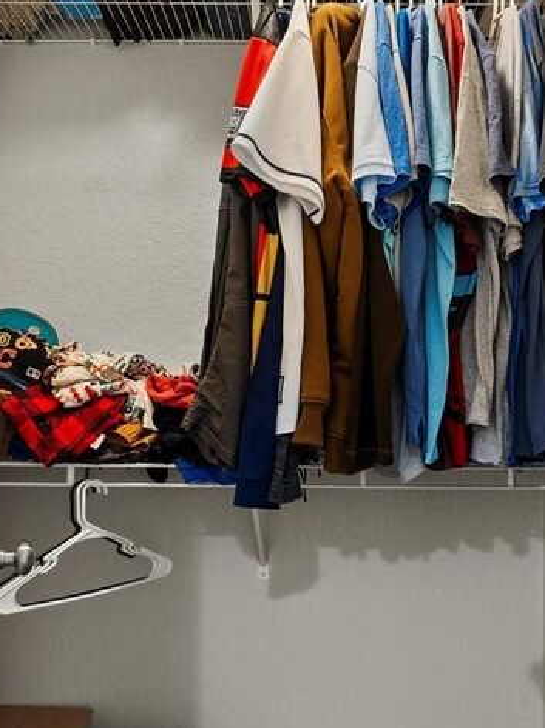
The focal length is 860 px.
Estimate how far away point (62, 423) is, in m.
1.76
